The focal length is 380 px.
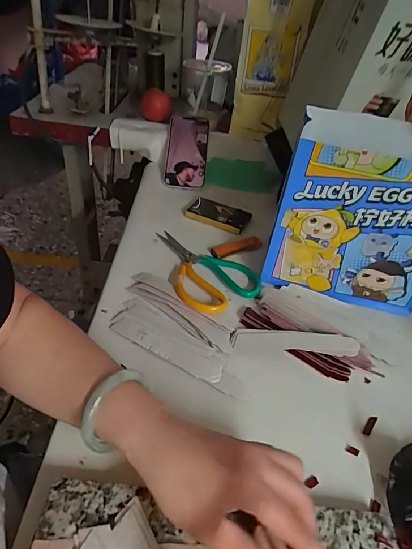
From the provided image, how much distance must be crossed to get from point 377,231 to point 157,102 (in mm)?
639

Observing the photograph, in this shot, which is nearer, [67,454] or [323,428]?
[67,454]

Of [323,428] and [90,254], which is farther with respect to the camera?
[90,254]

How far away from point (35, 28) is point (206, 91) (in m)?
0.374

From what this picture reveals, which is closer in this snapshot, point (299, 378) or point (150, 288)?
point (299, 378)

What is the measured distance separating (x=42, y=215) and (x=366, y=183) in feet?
5.839

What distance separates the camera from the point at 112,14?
934 mm

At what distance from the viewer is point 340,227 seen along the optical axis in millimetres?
448

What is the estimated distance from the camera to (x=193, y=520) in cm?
24.7

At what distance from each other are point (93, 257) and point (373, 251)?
0.959 metres

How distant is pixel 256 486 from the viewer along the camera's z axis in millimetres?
246

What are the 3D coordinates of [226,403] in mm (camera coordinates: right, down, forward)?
(21, 137, 402)

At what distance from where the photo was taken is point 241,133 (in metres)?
0.788

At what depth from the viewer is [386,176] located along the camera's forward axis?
0.382 m

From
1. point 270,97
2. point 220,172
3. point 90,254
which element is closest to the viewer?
point 270,97

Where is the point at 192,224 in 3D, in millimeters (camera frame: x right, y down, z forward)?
(-22, -83, 635)

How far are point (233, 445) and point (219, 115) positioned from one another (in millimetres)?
706

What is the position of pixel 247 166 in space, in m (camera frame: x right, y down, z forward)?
(0.083, -0.216, 0.757)

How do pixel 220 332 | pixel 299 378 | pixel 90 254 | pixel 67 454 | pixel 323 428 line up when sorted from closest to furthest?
pixel 67 454, pixel 323 428, pixel 299 378, pixel 220 332, pixel 90 254

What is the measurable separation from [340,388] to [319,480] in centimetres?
10.3

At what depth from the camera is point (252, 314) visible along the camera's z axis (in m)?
0.480

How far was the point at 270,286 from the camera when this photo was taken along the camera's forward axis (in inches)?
20.84

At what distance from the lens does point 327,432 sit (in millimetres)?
380
